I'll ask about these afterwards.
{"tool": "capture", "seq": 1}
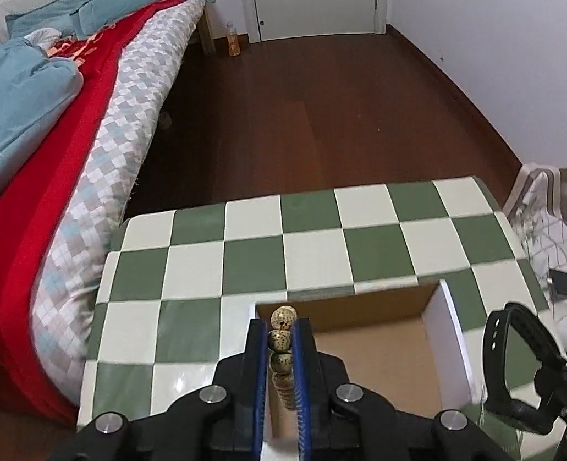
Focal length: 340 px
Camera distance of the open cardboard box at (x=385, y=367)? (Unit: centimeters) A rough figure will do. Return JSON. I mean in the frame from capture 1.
{"estimate_cm": 30}
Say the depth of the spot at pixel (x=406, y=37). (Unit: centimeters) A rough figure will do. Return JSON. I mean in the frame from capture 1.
{"estimate_cm": 173}
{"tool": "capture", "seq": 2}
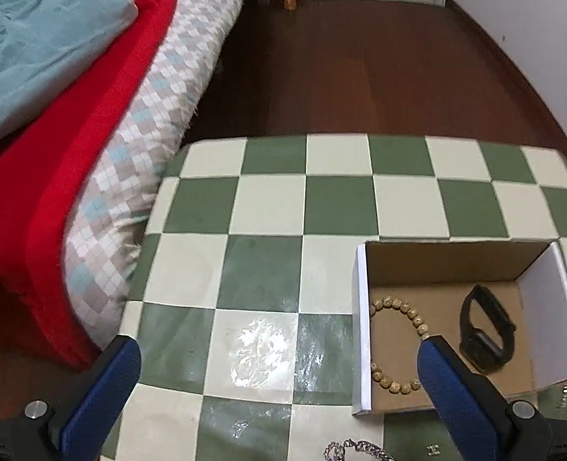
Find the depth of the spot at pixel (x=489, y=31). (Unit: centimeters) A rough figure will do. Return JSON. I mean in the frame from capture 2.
{"estimate_cm": 129}
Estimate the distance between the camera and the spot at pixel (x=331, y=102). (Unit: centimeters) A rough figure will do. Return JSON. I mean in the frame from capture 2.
{"estimate_cm": 114}
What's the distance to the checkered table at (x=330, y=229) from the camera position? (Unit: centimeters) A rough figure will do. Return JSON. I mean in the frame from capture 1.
{"estimate_cm": 42}
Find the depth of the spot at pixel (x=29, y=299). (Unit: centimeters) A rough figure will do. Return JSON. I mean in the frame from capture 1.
{"estimate_cm": 34}
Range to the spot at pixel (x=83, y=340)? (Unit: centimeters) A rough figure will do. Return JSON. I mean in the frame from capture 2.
{"estimate_cm": 36}
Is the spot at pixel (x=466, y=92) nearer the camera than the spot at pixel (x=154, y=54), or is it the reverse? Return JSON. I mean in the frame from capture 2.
{"estimate": "spot at pixel (x=154, y=54)"}
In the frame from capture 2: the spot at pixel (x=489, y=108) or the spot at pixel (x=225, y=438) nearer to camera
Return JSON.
{"estimate": "spot at pixel (x=225, y=438)"}
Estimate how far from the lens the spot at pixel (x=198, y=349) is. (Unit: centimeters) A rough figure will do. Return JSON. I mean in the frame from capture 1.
{"estimate_cm": 33}
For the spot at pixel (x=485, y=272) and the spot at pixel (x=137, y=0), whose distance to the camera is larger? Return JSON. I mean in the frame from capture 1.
{"estimate": "spot at pixel (x=137, y=0)"}
